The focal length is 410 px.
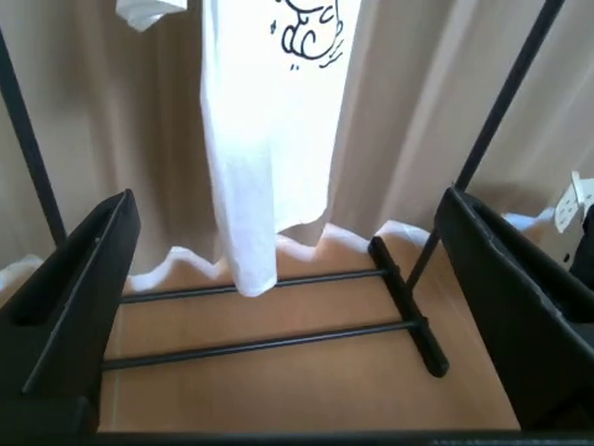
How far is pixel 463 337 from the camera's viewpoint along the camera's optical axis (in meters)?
1.010

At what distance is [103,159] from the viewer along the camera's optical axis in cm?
77.5

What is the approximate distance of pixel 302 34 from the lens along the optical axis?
503 mm

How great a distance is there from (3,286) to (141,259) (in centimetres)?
35.1

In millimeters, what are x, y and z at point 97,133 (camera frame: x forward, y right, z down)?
(735, -380, -170)

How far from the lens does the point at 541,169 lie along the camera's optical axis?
46.17 inches

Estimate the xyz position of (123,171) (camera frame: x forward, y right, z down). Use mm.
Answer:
(781, -349, -103)

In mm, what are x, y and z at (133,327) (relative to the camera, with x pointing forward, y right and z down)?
(897, -377, 239)

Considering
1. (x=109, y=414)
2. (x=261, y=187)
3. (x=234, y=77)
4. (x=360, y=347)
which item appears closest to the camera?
(x=234, y=77)

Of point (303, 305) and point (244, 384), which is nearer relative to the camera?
point (244, 384)

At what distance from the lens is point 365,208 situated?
1.118m

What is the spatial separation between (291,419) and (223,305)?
0.304m

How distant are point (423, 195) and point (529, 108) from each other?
0.314 meters

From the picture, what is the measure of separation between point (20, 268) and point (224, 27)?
928 millimetres

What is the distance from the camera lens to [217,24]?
32.9cm

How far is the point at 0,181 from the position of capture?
2.544 feet

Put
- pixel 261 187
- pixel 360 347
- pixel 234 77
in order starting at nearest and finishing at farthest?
pixel 234 77 → pixel 261 187 → pixel 360 347

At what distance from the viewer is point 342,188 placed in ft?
3.601

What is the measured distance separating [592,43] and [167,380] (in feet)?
3.689

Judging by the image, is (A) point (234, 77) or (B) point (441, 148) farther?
(B) point (441, 148)

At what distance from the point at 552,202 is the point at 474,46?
0.676 m

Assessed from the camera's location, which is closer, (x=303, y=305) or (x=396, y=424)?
(x=396, y=424)

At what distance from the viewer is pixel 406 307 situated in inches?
40.20
